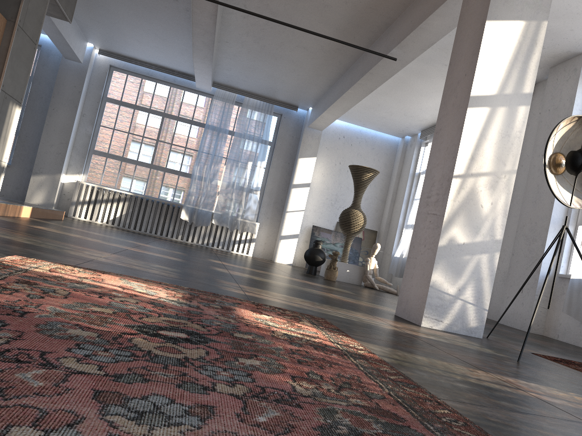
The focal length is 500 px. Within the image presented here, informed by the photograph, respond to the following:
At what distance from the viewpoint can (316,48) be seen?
8.93 metres

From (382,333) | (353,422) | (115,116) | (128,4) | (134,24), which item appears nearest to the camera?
(353,422)

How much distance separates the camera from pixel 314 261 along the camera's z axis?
387 inches

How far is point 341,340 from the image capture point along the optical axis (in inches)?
96.9

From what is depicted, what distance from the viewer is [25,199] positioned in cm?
1130

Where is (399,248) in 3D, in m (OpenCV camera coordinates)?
(2.06, 0.47, 11.88)

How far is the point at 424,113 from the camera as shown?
36.5 feet

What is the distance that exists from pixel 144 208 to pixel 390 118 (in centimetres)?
622

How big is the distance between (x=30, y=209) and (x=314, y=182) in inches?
283

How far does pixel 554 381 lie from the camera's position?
8.99ft

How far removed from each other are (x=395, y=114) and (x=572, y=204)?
8.07m

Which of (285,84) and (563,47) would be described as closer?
(563,47)

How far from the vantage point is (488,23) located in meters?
4.36

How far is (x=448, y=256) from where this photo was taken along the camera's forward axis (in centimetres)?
428

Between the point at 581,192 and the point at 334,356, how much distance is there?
3041 millimetres

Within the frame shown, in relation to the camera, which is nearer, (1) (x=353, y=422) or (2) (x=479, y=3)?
(1) (x=353, y=422)

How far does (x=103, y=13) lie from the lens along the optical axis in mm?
9542

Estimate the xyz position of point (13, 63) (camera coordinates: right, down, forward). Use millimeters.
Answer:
(-3167, -1753, 5337)

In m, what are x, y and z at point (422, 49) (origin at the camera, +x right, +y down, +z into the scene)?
(1.50, -2.47, 6.91)

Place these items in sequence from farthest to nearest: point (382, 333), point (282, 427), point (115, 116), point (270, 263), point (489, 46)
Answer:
point (115, 116) → point (270, 263) → point (489, 46) → point (382, 333) → point (282, 427)

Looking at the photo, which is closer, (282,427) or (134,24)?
(282,427)

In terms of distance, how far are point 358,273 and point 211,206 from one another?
4.14m

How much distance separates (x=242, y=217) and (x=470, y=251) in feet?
27.3
